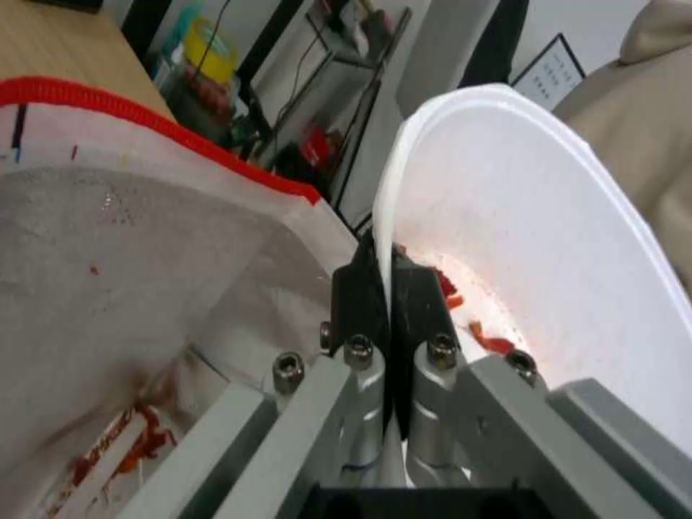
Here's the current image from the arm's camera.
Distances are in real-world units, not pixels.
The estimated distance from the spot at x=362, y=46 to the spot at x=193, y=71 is 125 cm.
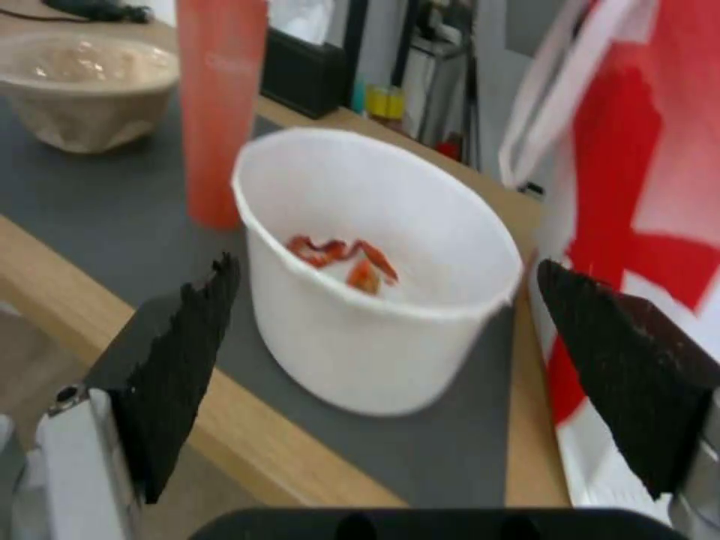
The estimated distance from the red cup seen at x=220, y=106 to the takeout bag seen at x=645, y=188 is 32 cm.
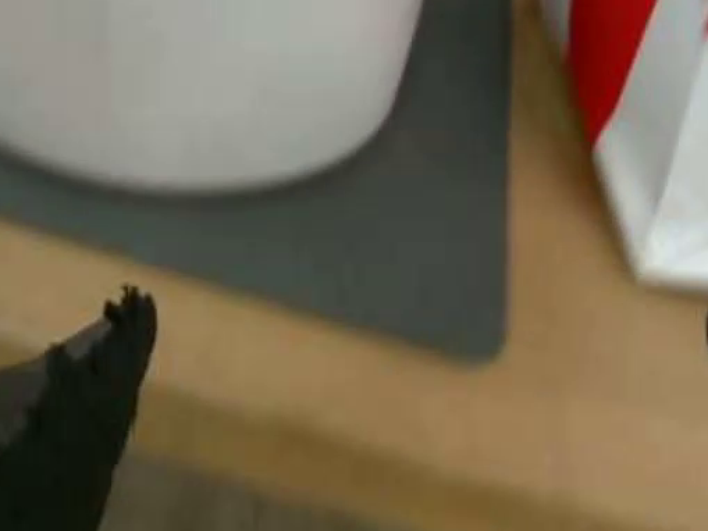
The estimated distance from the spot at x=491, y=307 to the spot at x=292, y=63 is 10 cm.
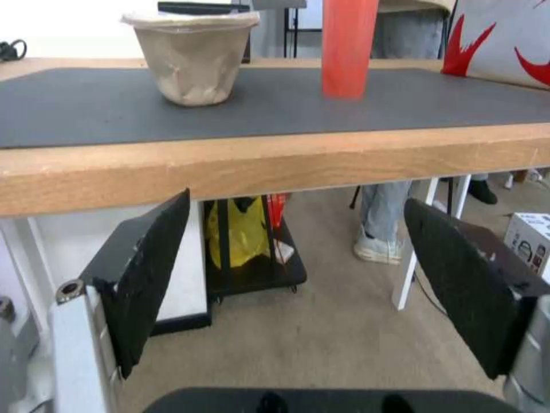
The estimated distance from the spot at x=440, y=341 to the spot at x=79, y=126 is 120 cm.
